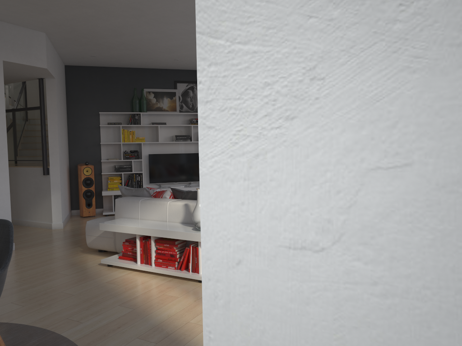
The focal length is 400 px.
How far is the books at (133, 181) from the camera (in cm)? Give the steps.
Endpoints: (133, 174), (133, 187)
Actual size ≈ 28.1 cm
Apparent size = 187 - 174 = 13 px
Depth = focal length * actual size / apparent size = 400 * 28.1 / 13 = 864.6 cm
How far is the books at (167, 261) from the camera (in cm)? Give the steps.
Endpoints: (154, 259), (178, 263)
Actual size ≈ 25.3 cm
Apparent size = sqrt((178 - 154)^2 + (263 - 259)^2) = 24 px
Depth = focal length * actual size / apparent size = 400 * 25.3 / 24 = 421.7 cm
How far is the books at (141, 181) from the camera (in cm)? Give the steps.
Endpoints: (141, 173), (141, 187)
Actual size ≈ 29.8 cm
Apparent size = 187 - 173 = 14 px
Depth = focal length * actual size / apparent size = 400 * 29.8 / 14 = 851.4 cm
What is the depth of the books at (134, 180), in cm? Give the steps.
Endpoints: (134, 173), (135, 188)
Actual size ≈ 30.1 cm
Apparent size = sqrt((135 - 134)^2 + (188 - 173)^2) = 15 px
Depth = focal length * actual size / apparent size = 400 * 30.1 / 15 = 802.7 cm
